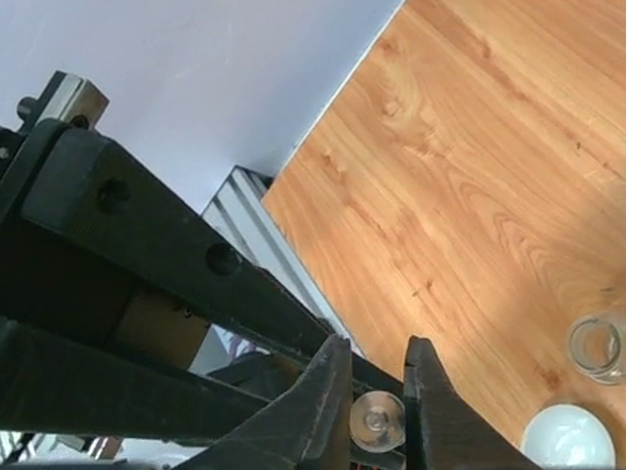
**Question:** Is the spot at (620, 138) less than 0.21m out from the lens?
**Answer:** no

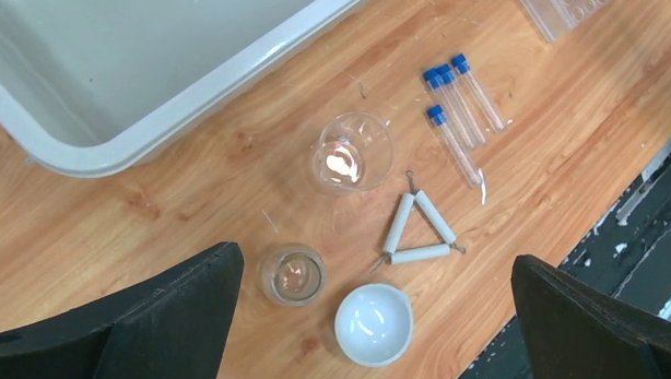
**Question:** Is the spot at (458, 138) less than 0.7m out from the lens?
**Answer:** yes

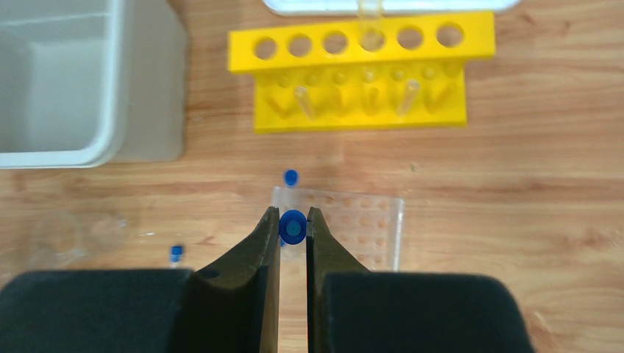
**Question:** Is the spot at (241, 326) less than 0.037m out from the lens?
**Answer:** no

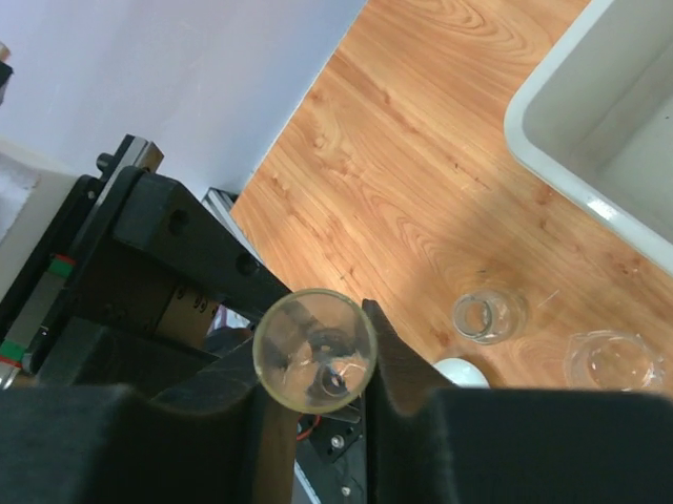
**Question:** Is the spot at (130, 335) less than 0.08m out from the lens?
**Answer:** no

